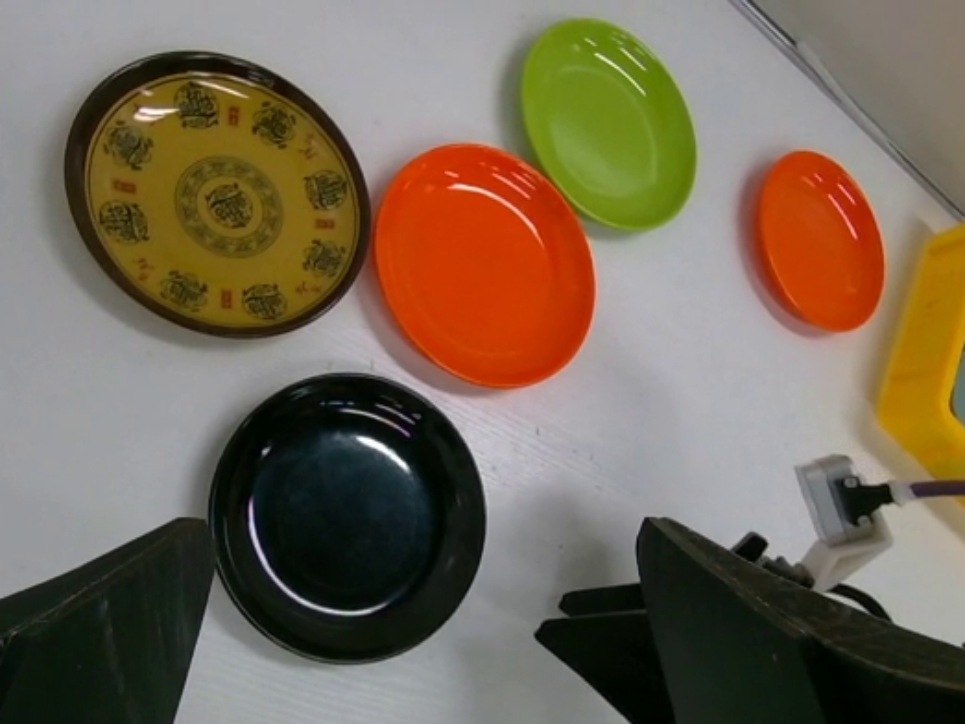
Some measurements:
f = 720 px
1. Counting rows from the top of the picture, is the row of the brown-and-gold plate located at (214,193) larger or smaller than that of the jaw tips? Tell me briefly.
The row number is smaller for the brown-and-gold plate located at (214,193).
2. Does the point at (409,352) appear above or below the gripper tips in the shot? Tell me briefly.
The point at (409,352) appears above the gripper tips in the shot.
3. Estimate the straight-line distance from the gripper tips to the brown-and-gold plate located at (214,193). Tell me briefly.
Around 29.1cm, I'd say.
